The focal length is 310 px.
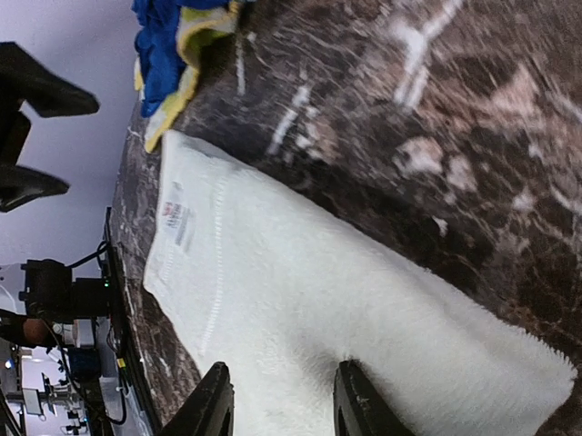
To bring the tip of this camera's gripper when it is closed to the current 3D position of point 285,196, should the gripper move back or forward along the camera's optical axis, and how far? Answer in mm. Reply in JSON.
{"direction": "forward", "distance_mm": 24}

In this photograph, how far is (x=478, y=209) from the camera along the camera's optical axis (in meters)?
0.07

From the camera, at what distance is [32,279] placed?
1.092 ft

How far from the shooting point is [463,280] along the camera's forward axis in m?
0.07

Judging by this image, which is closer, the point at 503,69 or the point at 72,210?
the point at 503,69

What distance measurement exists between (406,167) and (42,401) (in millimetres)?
3548

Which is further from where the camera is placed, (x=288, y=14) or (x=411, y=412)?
(x=288, y=14)

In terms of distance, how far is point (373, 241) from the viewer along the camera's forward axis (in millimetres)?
97

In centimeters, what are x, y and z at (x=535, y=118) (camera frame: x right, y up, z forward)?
(6.6, 2.6, 6.0)

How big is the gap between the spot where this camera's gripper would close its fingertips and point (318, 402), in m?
0.02

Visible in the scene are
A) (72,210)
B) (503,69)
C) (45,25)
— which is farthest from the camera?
(72,210)

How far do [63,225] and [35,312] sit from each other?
27.5cm

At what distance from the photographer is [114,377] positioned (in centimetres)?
48.1

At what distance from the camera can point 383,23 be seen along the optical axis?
0.326 feet

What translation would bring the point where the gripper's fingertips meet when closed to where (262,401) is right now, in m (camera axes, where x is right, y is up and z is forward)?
(-0.010, -0.032, 0.033)

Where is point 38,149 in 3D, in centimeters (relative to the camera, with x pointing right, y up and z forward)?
(-45.0, 12.8, 44.4)

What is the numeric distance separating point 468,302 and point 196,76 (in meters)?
0.23

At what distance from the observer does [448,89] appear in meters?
0.08

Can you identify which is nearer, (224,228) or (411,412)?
(411,412)

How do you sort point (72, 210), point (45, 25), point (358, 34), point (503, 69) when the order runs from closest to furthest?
point (503, 69), point (358, 34), point (45, 25), point (72, 210)

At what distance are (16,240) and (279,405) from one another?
0.69 metres

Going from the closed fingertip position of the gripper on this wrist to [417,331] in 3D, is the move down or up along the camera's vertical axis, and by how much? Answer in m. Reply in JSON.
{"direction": "up", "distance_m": 0.021}

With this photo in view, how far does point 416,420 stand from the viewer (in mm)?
68

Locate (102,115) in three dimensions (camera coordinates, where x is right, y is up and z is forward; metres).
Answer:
(-0.325, 0.185, 0.477)

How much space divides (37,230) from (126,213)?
0.32 meters

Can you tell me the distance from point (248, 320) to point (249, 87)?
0.13m

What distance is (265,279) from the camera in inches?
5.07
